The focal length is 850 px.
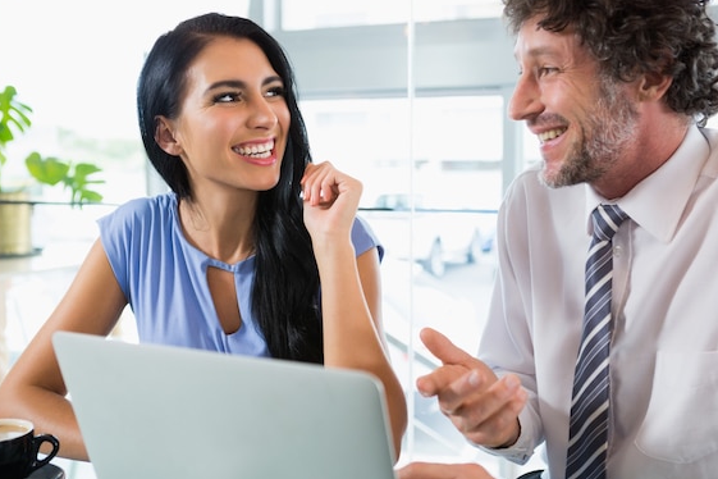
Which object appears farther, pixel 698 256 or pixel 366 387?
pixel 698 256

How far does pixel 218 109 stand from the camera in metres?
1.69

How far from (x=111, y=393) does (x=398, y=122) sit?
7.26 ft

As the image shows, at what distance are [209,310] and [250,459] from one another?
892mm

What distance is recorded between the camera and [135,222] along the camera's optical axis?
5.86 ft

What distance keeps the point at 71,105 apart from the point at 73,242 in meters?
0.57

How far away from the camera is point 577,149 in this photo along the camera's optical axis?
148cm

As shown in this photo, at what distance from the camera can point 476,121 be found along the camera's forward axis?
2878mm

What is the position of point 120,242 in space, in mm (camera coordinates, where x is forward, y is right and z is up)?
(1744, -489, -7)

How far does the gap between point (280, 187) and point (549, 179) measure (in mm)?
585

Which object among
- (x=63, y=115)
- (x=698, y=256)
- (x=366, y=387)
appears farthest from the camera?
(x=63, y=115)

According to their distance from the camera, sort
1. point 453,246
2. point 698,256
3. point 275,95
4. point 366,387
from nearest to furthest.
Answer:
point 366,387, point 698,256, point 275,95, point 453,246

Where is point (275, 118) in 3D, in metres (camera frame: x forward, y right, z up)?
(1.72, -0.17, 0.25)

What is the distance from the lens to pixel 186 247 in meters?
1.76

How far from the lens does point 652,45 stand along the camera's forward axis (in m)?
1.52

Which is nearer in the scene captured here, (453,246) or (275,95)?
(275,95)

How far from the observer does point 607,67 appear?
150 cm

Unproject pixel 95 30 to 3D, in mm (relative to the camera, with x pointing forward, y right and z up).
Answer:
(3412, -1062, 843)

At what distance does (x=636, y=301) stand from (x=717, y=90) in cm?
48

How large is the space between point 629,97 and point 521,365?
54 centimetres

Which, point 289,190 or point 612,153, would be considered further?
point 289,190

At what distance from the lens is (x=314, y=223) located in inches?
63.4

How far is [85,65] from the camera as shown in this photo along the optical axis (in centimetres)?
345
